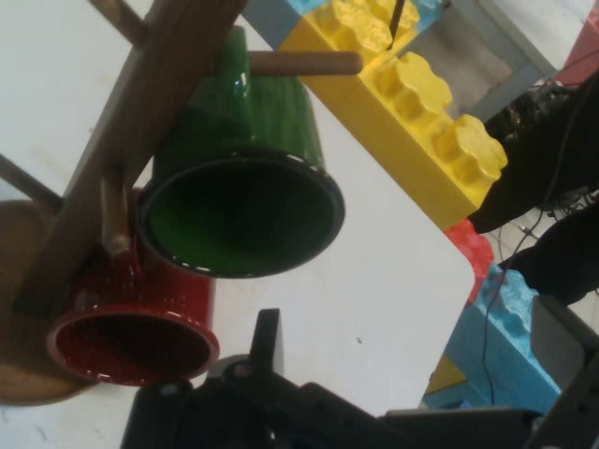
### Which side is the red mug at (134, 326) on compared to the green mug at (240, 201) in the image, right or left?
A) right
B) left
B) left

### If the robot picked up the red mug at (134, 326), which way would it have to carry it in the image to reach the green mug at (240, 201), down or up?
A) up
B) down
A) up

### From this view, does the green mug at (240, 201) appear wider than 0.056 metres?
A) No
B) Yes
B) Yes

